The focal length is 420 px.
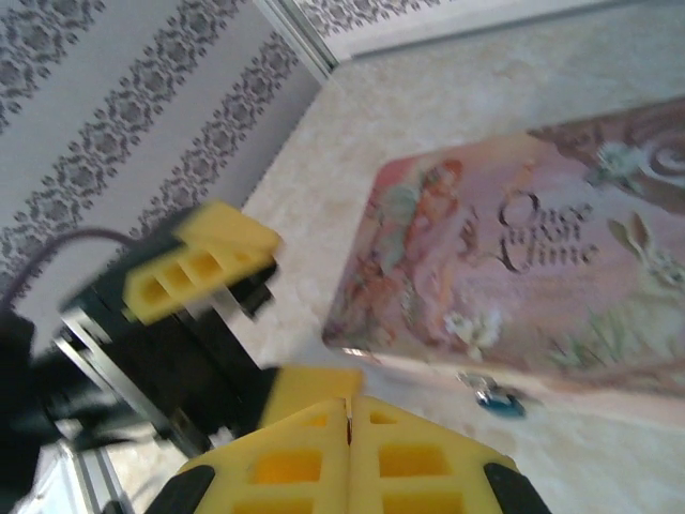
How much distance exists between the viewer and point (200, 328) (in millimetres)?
225

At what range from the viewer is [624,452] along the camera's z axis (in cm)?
24.7

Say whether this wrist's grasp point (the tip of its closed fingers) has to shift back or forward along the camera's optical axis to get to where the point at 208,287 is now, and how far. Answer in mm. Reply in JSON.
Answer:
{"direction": "forward", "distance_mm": 70}

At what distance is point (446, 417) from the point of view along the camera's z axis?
12.63 inches

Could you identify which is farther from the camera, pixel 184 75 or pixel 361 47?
pixel 361 47

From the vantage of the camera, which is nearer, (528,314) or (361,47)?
(528,314)

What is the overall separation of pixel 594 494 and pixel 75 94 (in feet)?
2.36

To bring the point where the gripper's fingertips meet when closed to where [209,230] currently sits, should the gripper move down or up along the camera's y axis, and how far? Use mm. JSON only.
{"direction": "up", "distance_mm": 47}

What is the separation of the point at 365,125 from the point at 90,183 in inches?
16.18

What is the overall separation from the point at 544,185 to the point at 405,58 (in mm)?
436

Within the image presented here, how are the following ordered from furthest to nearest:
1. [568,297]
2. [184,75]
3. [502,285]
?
[184,75] > [502,285] > [568,297]

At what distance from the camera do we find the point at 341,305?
12.75 inches

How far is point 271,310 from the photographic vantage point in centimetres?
51.5

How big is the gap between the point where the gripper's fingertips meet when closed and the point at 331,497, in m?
0.04

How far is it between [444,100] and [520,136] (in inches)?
9.42

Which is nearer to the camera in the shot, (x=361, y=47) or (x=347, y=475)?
(x=347, y=475)

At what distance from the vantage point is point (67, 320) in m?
0.16

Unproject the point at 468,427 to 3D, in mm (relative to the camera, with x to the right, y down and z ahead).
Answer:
(92, 122, 307)

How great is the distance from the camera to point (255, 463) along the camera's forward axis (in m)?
0.07

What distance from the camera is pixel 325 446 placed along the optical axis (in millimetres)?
70

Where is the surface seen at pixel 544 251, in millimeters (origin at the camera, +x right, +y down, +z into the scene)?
(120, -6, 249)

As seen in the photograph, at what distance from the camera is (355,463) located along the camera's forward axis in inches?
2.54

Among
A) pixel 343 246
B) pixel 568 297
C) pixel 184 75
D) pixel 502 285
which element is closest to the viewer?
pixel 568 297

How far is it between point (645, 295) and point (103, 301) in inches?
9.59

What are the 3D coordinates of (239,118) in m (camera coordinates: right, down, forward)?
(-0.181, -0.250, 0.734)

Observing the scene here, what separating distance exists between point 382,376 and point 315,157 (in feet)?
1.23

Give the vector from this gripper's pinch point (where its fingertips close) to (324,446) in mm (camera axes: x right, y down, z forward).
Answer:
(-4, -5, -23)
